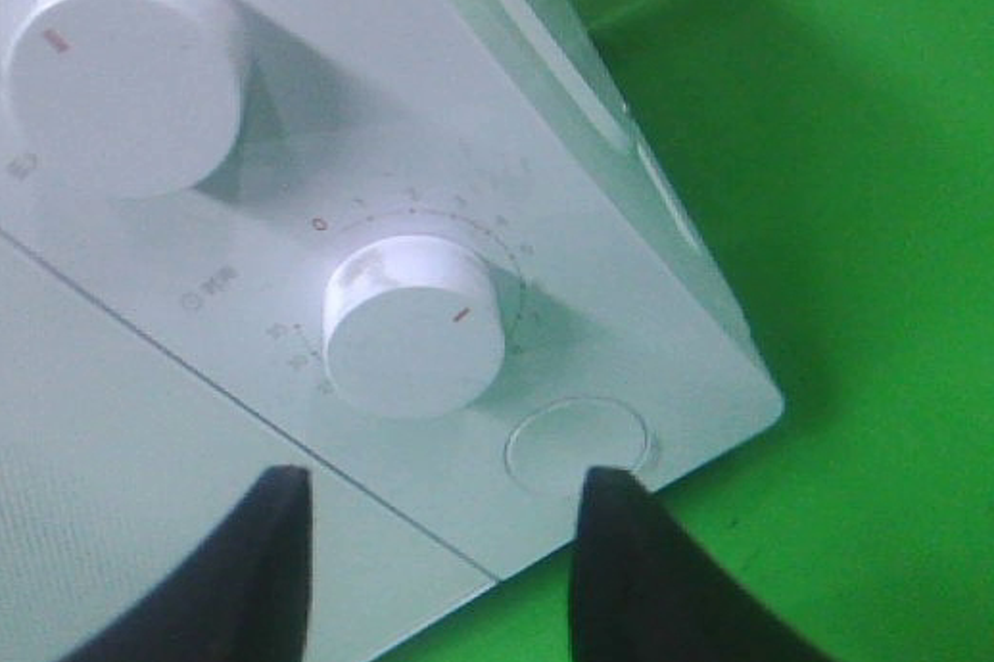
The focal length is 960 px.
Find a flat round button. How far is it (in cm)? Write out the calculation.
Location: (576, 442)
Opposite edges: (506, 469), (641, 420)
Span in pixels = √((641 - 506)² + (469 - 420)²) = 144 px
Physical span ≈ 3.5 cm
Distance from the camera = focal length · physical span / span in pixels = 960 · 3.5 / 144 = 23.3 cm
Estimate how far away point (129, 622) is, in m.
0.08
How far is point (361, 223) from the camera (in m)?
0.19
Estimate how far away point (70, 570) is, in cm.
24.3
